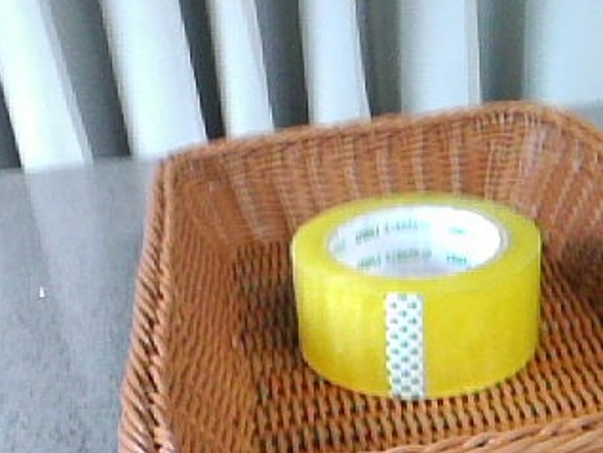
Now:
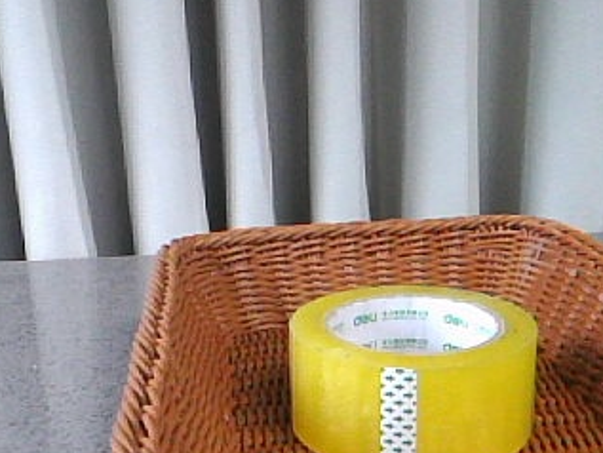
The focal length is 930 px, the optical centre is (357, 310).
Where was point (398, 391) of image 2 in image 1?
[402, 317]
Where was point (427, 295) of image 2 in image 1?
[428, 205]
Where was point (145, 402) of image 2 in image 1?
[152, 351]
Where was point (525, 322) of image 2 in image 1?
[529, 234]
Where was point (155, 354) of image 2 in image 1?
[158, 294]
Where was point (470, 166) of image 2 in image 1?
[470, 42]
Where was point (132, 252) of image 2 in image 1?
[128, 154]
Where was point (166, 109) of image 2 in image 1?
[148, 3]
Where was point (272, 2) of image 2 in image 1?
out of view
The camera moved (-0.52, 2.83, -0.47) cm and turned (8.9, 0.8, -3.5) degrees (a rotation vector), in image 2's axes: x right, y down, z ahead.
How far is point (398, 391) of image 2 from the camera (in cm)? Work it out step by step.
Same point in image 1: (402, 317)
Lens distortion: small
Corrected for the turn = (402, 317) rotated by (-8.9, -0.8, 3.5) degrees = (385, 465)
Parallax in y = 465 - 391 = 74 px
Pixels from centre = 465 - 310 = 155 px
Depth = (focal length * move down - pixels from centre * move ahead) / parallax = (930 * 2.83 - 155 * (-0.47)) / 74 = (2631.9 - (-72.85)) / 74 = 2704.75 / 74 = 36.6 cm
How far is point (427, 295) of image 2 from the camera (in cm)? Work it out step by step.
Same point in image 1: (428, 205)
Lens distortion: small
Corrected for the turn = (428, 205) rotated by (-8.9, -0.8, 3.5) degrees = (416, 354)
Parallax in y = 354 - 295 = 59 px
Pixels from centre = 354 - 310 = 44 px
Depth = (focal length * move down - pixels from centre * move ahead) / parallax = (930 * 2.83 - 44 * (-0.47)) / 59 = (2631.9 - (-20.68)) / 59 = 2652.58 / 59 = 45.0 cm
